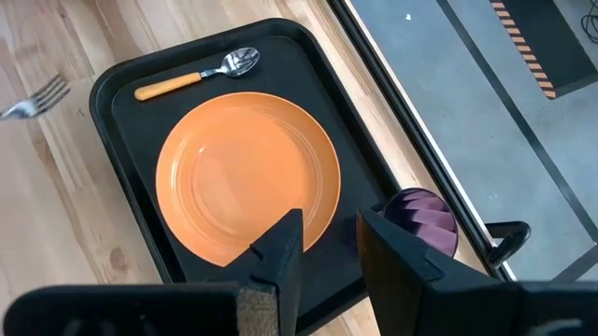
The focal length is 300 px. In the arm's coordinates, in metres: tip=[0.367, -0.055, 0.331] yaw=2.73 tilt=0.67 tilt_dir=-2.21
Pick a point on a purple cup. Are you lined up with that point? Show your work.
Purple cup: pixel (422, 219)
Going straight down, the gripper lands at: (272, 248)
Error right in the image ≈ 0.159 m
Error up in the image ≈ 0.028 m
Image right, in the arm's axes = (cos(yaw), sin(yaw)) = (cos(2.73), sin(2.73)) = (-0.916, 0.400)
Image up, in the arm's axes = (-sin(yaw), cos(yaw)) = (-0.400, -0.916)
Move = error right * image right + error up * image up = 0.159 * (-0.916, 0.400) + 0.028 * (-0.400, -0.916) = (-0.157, 0.038) m
New position = tip + move = (0.367, -0.055) + (-0.157, 0.038) = (0.210, -0.017) m
Length of the move = sqrt((-0.157)^2 + 0.038^2) = 0.162 m
Lined up (within 0.02 m)? 0.162 >= 0.02, so no
